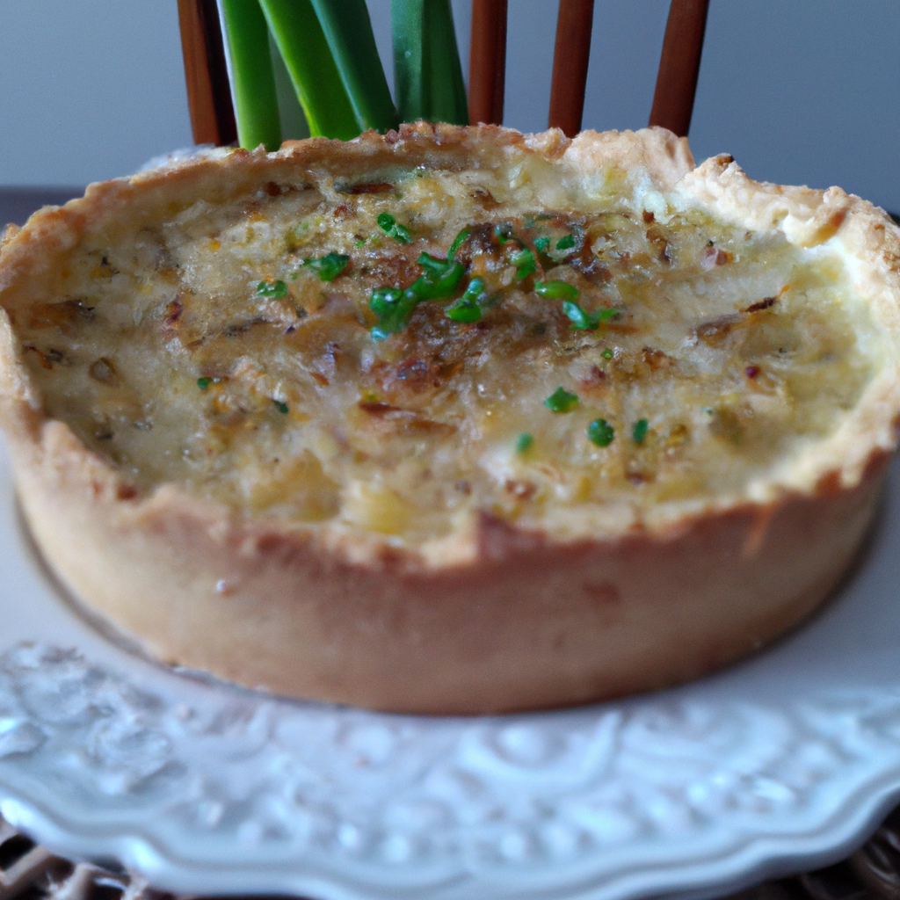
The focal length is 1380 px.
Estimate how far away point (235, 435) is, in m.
0.318
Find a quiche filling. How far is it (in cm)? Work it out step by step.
Position in the image: (446, 351)
Edges: (24, 344), (874, 358)
Size in pixels = √((874 - 24)² + (358 - 344)²) = 850 px
True size ≈ 21.0 cm
Distance from the camera = focal length × true size / size in pixels = 1380 × 21.0 / 850 = 34.1 cm
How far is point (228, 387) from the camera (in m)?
0.330
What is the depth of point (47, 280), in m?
0.361
